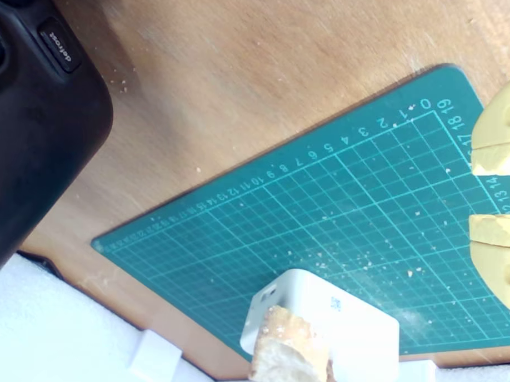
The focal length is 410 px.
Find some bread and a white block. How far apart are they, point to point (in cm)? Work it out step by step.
Bread: pixel (290, 358), depth ≈ 40.3 cm
White block: pixel (154, 362), depth ≈ 66.8 cm
Gap across the image ≈ 21.9 cm
Depth gap = 66.8 - 40.3 = 26.5 cm
Distance = √(gap across the image² + depth gap²) = √(21.9² + 26.5²) = 34.4 cm
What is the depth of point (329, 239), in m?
0.391
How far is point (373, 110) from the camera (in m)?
0.282
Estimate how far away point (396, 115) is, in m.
0.280
